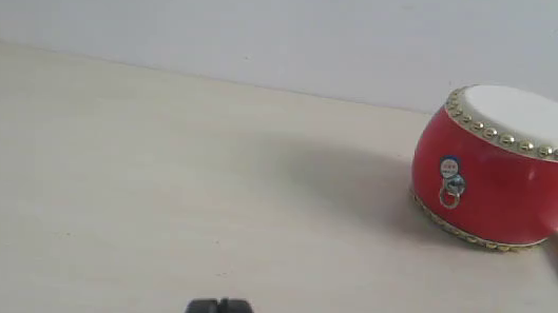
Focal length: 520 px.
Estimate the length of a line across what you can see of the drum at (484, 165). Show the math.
Actual span: about 13.9 cm
Opposite edges: (484, 85), (484, 246)
Span in pixels = 246 - 85 = 161 px
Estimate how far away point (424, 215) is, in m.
0.476
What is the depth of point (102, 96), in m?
0.586
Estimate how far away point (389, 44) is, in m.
0.611
